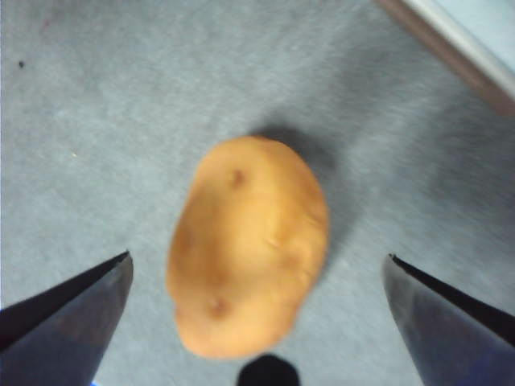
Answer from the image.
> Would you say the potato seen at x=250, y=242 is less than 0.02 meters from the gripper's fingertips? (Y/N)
Y
